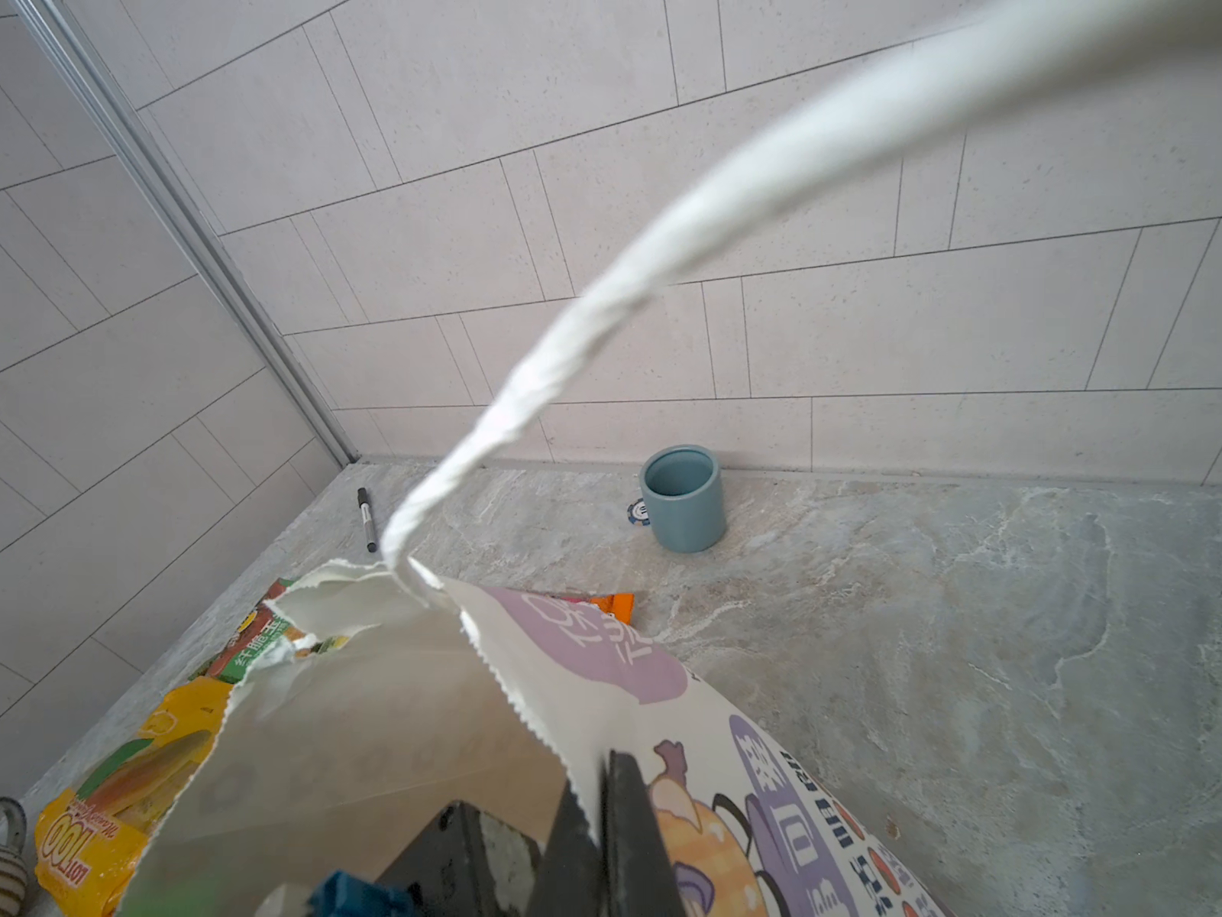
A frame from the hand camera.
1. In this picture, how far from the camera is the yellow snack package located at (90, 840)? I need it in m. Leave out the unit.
0.384
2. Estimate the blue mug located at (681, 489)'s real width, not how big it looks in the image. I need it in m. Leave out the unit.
0.070
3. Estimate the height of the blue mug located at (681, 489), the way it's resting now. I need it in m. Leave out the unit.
0.074
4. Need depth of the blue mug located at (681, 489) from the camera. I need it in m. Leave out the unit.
0.526
